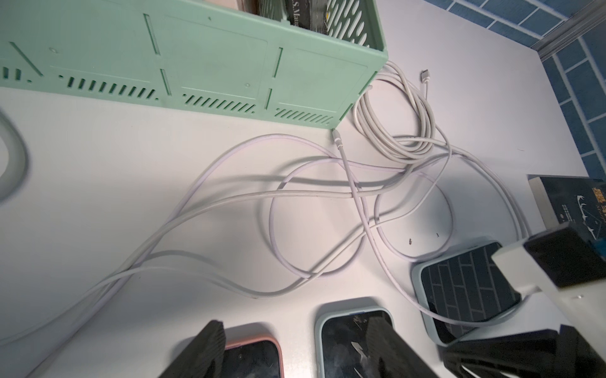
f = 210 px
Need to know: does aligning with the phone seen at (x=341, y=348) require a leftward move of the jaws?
No.
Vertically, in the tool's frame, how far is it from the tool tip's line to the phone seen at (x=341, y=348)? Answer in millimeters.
It's 90 mm down.
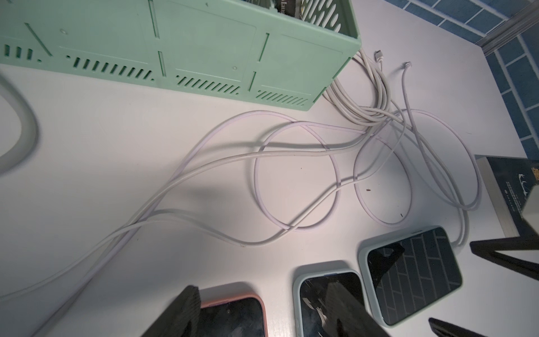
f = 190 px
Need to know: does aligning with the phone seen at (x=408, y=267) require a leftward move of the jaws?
No.
